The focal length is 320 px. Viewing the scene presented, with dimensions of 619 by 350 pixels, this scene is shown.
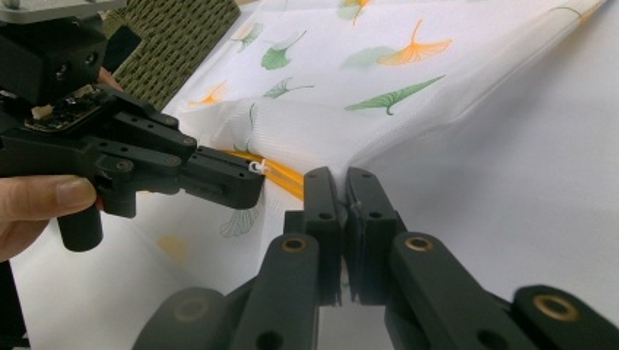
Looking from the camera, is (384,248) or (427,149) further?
(427,149)

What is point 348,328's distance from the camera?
16.1cm

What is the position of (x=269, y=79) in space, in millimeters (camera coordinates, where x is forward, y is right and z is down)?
(340, -42, -102)

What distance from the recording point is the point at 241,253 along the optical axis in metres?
0.225

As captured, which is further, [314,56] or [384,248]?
[314,56]

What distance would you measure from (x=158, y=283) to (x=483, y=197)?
24.2 cm

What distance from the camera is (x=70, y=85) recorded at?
6.55 inches

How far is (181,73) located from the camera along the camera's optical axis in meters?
0.457

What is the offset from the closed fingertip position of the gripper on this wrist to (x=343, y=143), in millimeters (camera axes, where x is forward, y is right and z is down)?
(34, 7, -21)

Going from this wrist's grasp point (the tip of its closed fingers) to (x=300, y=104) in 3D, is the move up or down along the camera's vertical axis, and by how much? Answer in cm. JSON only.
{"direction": "up", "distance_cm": 5.1}

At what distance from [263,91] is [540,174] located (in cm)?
25.6

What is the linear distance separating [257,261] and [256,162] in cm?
7.1

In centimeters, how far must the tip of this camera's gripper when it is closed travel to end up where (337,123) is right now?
6.8

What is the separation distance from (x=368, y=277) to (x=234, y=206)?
11.7 centimetres

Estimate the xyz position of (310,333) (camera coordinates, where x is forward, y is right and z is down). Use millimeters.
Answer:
(48, 0, 24)

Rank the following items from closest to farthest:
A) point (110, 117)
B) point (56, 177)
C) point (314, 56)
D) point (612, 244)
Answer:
point (612, 244)
point (56, 177)
point (110, 117)
point (314, 56)

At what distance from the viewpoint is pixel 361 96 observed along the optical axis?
0.821ft

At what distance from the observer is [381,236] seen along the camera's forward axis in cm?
7.8

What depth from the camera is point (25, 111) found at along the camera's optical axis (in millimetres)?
159

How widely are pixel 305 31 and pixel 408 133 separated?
26.2 cm

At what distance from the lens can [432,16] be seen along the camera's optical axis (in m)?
0.259

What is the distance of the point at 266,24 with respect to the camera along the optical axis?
429 mm

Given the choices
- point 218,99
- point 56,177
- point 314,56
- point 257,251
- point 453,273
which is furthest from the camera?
point 218,99

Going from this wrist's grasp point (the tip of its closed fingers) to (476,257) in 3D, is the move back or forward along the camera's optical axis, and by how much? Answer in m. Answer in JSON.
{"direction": "forward", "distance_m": 0.036}

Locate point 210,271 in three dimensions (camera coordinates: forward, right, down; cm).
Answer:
(23.1, -7.1, 7.1)

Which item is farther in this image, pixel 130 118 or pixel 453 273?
pixel 130 118

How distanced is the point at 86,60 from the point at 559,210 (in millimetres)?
245
